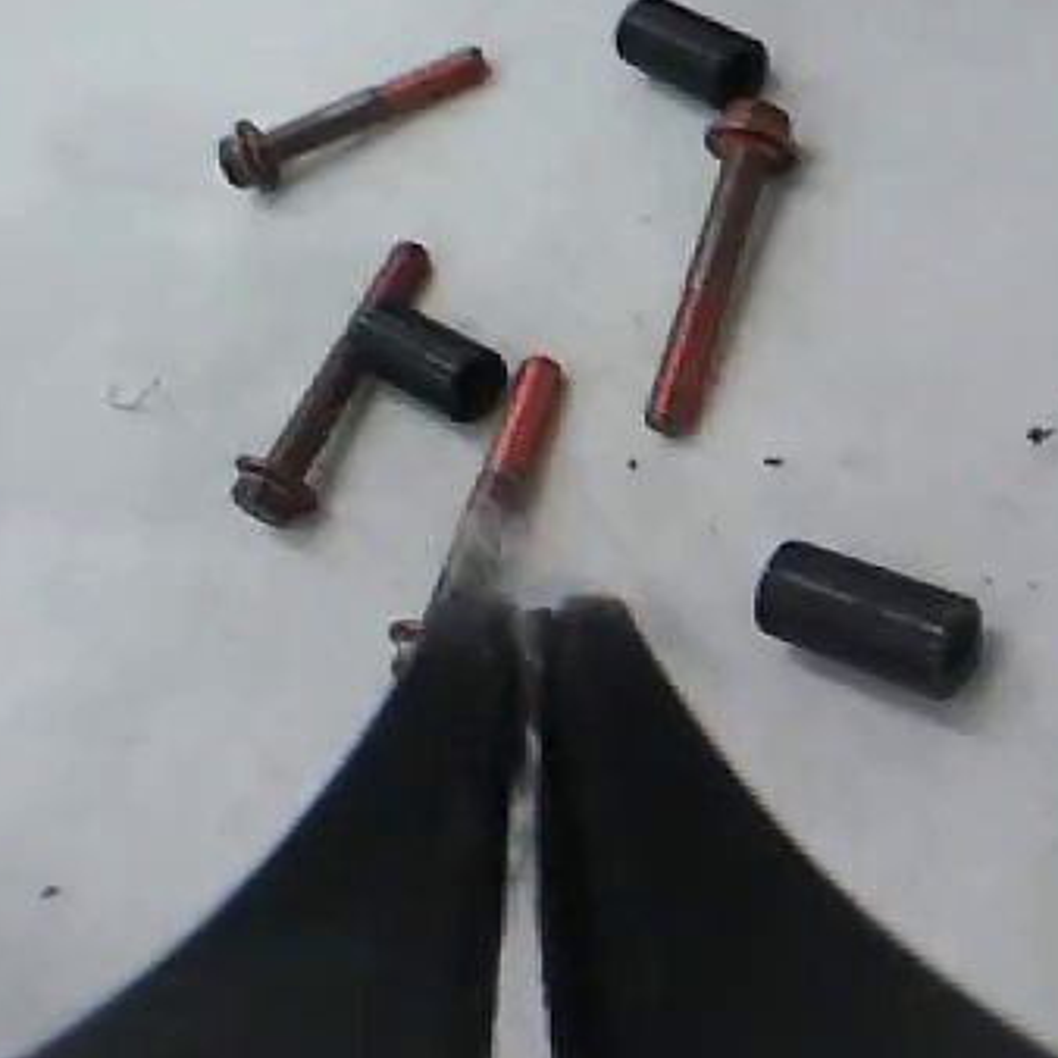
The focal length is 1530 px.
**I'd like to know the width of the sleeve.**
1.8 centimeters

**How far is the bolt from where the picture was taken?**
32.3 centimeters

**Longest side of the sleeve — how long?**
3.8 centimeters

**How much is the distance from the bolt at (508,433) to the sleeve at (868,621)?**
9.3 centimeters

